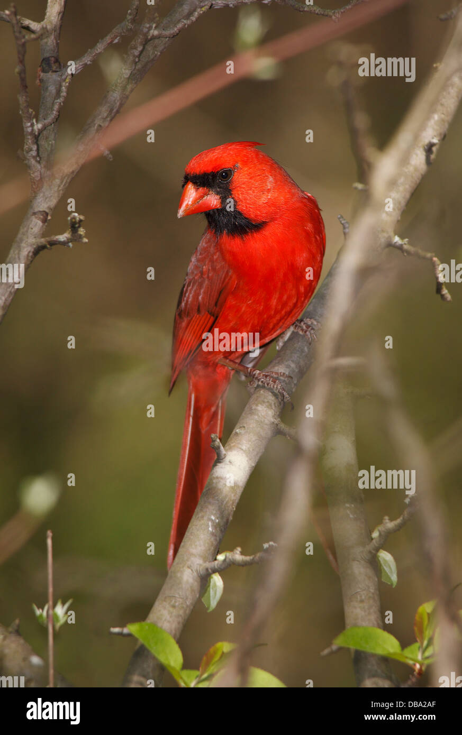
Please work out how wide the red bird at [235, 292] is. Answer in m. 0.063 m.
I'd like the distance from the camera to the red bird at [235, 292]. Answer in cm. 49.0 cm.
